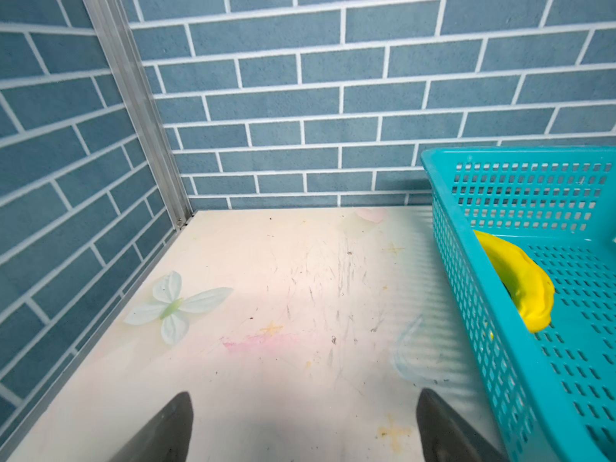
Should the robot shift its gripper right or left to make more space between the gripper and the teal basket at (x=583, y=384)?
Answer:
Left.
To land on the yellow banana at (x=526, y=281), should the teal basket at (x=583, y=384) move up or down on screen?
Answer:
Up.
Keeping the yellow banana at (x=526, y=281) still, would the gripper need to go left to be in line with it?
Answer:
No.
